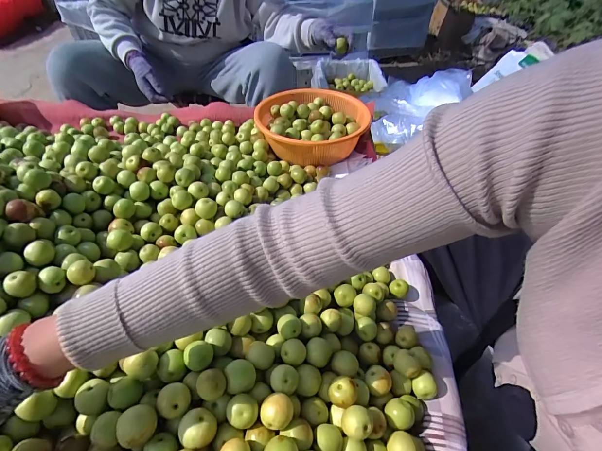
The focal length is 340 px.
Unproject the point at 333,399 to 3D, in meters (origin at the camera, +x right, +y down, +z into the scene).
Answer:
(0.037, 0.194, 0.377)

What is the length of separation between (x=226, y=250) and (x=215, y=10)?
3.854ft

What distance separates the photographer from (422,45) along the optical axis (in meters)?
2.192

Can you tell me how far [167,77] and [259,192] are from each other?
898 mm

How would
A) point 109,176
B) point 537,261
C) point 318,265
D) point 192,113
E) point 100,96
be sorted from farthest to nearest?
point 100,96
point 192,113
point 109,176
point 318,265
point 537,261

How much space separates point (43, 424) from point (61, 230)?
0.257 metres

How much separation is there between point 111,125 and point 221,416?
908 mm

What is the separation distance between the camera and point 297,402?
15.17 inches

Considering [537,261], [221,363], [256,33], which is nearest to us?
[537,261]

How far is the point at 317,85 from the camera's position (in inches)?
58.82

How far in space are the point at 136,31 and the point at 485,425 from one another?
5.034 ft

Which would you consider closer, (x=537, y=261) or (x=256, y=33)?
(x=537, y=261)

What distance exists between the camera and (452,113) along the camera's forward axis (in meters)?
0.218

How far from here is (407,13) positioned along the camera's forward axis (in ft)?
6.377

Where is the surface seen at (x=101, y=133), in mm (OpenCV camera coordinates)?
(-550, -254, 930)

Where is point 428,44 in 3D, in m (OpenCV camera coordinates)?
(0.844, -1.195, 2.230)

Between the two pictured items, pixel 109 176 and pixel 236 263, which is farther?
pixel 109 176

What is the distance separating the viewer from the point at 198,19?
3.808 feet

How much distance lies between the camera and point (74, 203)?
21.46 inches

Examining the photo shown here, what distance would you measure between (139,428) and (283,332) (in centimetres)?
17.6

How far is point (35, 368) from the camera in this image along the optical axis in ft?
0.831

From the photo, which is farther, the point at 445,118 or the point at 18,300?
the point at 18,300

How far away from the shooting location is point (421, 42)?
216.6 cm
